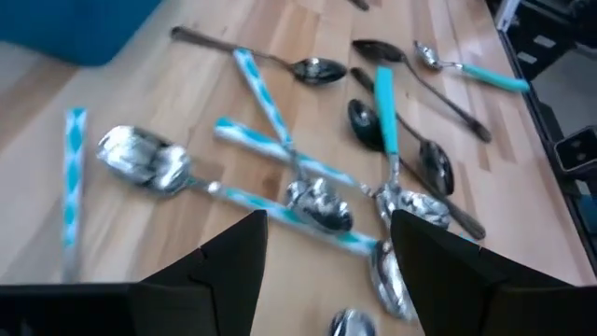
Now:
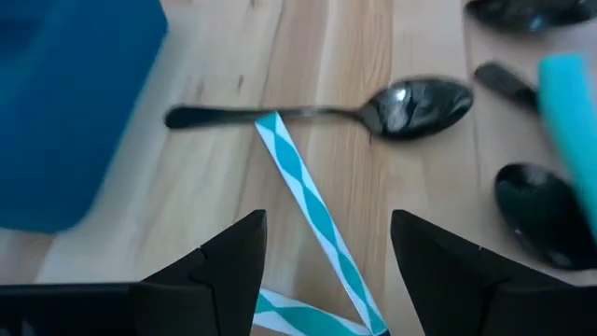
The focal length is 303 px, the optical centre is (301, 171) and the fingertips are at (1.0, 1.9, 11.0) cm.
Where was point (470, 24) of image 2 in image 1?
[354, 50]
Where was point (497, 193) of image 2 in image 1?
[349, 111]
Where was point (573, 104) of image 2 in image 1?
[385, 88]
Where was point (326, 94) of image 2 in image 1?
[276, 50]
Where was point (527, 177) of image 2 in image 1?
[362, 108]
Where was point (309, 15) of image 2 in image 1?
[271, 10]
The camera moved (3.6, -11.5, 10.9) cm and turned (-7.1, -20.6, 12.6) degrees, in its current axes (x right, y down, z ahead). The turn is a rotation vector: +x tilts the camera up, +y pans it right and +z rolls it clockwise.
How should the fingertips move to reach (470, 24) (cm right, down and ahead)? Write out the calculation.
Same point in image 1: (354, 50)
Lens distortion: small
Corrected for the turn = (354, 50) rotated by (7.1, 20.6, -12.6) degrees = (447, -40)
Disparity in y = -40 - 24 = -64 px
Pixels from centre = -40 - 171 = -211 px
Depth = (focal length * move down - pixels from centre * move ahead) / disparity = (303 * (-11.5) - (-211) * 10.9) / (-64) = (-3484.5 - (-2299.9)) / (-64) = -1184.6 / (-64) = 18.5 cm
Right of the camera: about 10.5 cm
Down from the camera: about -9.0 cm
From the fingertips = (right, down, depth) - fingertips = (10.5, -9.0, 18.5) - (1.0, 1.9, 11.0) = (9.5, -10.9, 7.5) cm
Between the fingers? no
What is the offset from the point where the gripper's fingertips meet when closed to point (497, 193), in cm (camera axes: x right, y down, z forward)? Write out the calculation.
Same point in image 1: (349, 111)
Lens distortion: small
Corrected for the turn = (349, 111) rotated by (7.1, 20.6, -12.6) degrees = (454, 36)
Disparity in y = 36 - 193 = -157 px
Pixels from centre = 36 - 171 = -135 px
Depth = (focal length * move down - pixels from centre * move ahead) / disparity = (303 * (-11.5) - (-135) * 10.9) / (-157) = (-3484.5 - (-1471.5)) / (-157) = -2013 / (-157) = 12.8 cm
Right of the camera = (x - centre x) * depth / focal length = (497 - 301) * 12.8 / 303 = 8.3 cm
Down from the camera = (y - centre y) * depth / focal length = (193 - 171) * 12.8 / 303 = 0.9 cm
From the fingertips = (right, down, depth) - fingertips = (8.3, 0.9, 12.8) - (1.0, 1.9, 11.0) = (7.3, -1.0, 1.8) cm
Between the fingers? no
